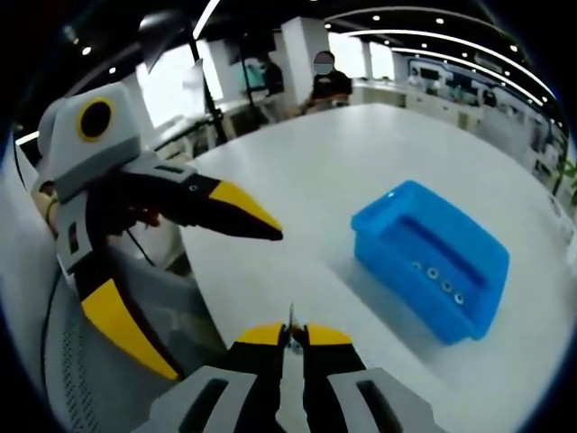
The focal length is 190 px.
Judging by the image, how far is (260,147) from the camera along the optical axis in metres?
0.504

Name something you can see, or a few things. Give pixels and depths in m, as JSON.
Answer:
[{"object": "blue container", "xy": [432, 256], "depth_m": 0.183}, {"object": "white table", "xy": [343, 172], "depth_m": 0.338}]

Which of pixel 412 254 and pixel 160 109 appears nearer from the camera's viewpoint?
pixel 412 254

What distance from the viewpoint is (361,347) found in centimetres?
14.0

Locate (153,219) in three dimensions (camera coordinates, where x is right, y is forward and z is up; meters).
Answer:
(-0.122, 0.137, 0.011)

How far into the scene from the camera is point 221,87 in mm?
2963

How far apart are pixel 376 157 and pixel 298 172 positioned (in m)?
0.180

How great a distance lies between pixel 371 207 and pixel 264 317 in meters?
0.158

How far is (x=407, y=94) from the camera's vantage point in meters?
1.688

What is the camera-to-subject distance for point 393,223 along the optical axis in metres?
0.225

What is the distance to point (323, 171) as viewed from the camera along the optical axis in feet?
1.146

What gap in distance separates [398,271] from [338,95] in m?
2.118

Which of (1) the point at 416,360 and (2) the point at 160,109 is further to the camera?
(2) the point at 160,109

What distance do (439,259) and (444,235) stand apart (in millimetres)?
33

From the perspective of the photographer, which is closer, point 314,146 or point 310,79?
point 314,146

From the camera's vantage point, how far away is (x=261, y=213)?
0.349 ft

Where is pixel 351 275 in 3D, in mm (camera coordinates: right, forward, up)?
(64, 194, -47)

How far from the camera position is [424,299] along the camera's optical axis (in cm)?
12.9
